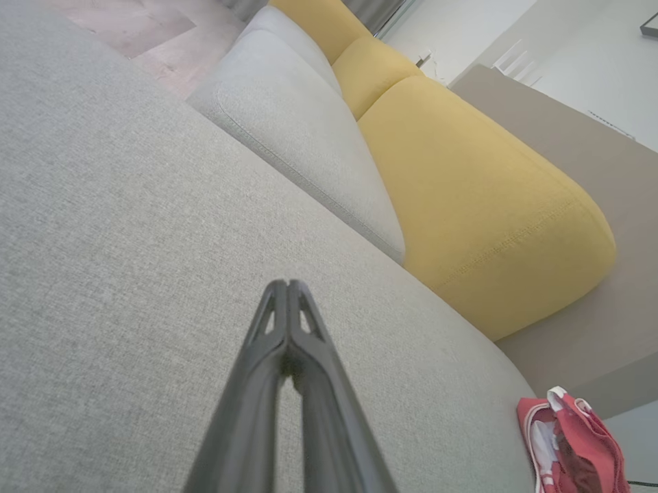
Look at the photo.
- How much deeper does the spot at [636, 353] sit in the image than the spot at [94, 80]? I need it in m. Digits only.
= 0.448
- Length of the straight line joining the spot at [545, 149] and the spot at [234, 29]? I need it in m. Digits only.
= 2.460
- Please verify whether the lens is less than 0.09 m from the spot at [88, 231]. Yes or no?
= no
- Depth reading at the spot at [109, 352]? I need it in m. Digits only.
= 0.146
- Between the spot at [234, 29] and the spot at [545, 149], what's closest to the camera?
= spot at [545, 149]
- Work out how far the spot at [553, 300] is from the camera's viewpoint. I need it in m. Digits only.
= 0.800
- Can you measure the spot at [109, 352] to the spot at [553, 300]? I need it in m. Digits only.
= 0.893
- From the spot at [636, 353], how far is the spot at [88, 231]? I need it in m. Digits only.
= 0.959
